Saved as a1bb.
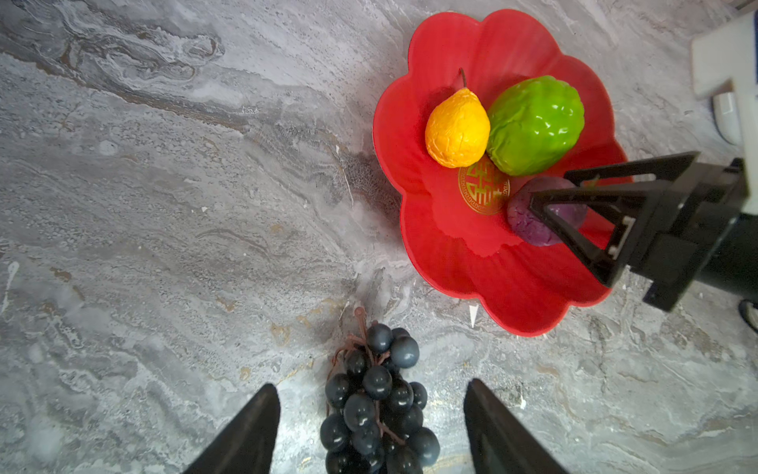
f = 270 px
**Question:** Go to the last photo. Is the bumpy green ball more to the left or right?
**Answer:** Right.

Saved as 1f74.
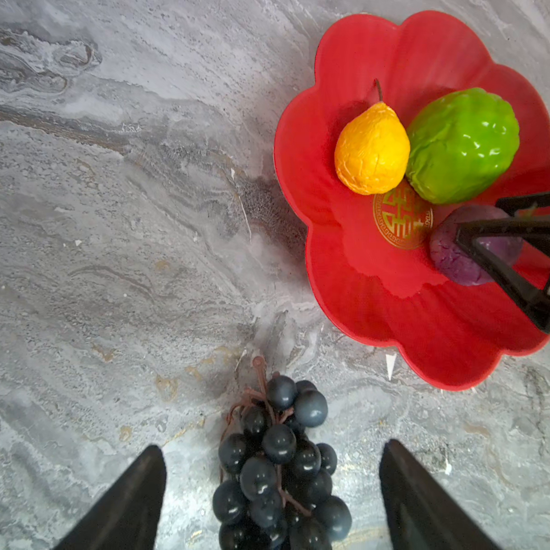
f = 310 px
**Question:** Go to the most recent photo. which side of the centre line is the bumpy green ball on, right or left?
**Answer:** Right.

